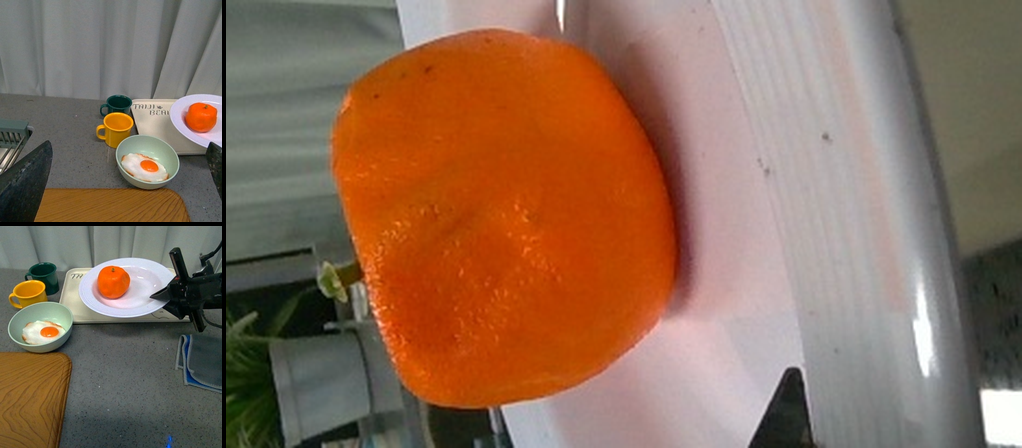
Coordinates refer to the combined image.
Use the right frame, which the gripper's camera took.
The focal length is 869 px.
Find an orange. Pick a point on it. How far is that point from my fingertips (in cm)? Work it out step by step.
Where the fingertips would meet: pixel (819, 392), depth ≈ 10.0 cm
Orange: pixel (500, 220), depth ≈ 13.8 cm
Forward = object depth - fingertip depth = 13.8 - 10.0 = 3.8 cm
Right of the fingertips ≈ -4.8 cm
Down from the fingertips ≈ -1.9 cm
Straight-line distance = √(forward² + right² + down²) = √(3.8² + (-4.8)² + (-1.9)²) = 6.4 cm
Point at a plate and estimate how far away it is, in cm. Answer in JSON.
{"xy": [894, 232], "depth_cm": 5.8}
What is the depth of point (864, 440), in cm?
6.9
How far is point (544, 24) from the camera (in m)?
0.18
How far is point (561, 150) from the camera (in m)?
0.14
